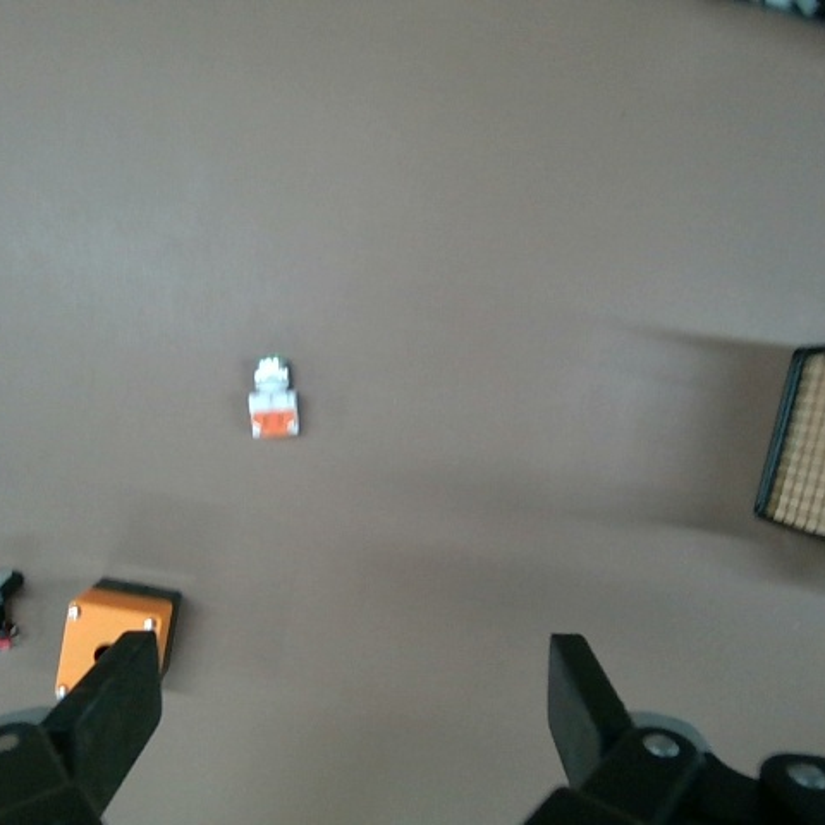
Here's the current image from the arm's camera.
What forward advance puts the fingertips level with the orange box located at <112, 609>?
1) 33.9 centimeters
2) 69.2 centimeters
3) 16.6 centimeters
1
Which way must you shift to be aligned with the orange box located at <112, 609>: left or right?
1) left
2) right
1
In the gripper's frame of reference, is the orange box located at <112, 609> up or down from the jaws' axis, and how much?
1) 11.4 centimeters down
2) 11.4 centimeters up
1
